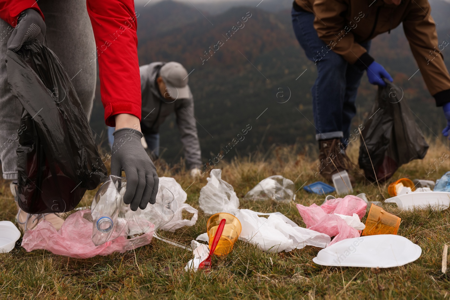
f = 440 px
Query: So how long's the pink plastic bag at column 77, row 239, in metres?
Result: Judging from the image, the pink plastic bag at column 77, row 239 is about 0.287 metres long.
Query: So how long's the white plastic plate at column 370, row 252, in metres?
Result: Judging from the image, the white plastic plate at column 370, row 252 is about 0.220 metres long.
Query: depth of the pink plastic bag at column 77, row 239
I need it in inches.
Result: From the lens, the pink plastic bag at column 77, row 239 is about 39.2 inches away.
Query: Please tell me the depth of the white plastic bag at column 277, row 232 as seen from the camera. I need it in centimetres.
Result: The distance between the lens and the white plastic bag at column 277, row 232 is 101.2 centimetres.
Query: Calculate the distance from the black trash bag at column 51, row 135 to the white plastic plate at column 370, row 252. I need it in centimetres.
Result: Measured in 3D, the distance from the black trash bag at column 51, row 135 to the white plastic plate at column 370, row 252 is 69.7 centimetres.
